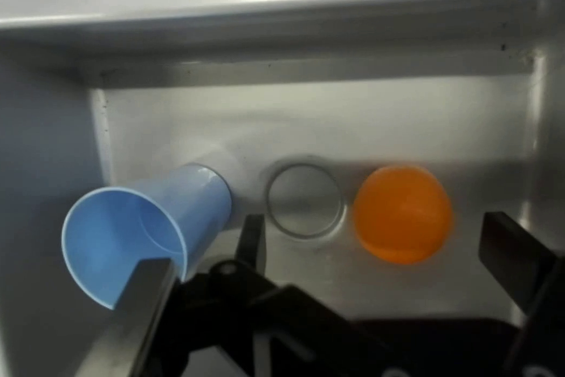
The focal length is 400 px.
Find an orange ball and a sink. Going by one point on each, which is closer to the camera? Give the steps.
Orange ball: pixel (402, 213), depth ≈ 14.8 cm
Sink: pixel (307, 110), depth ≈ 18.4 cm
Comparison: 14.8 < 18.4
Closer to the camera: orange ball
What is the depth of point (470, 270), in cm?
18.8
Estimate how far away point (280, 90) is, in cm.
18.4
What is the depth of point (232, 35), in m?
0.15
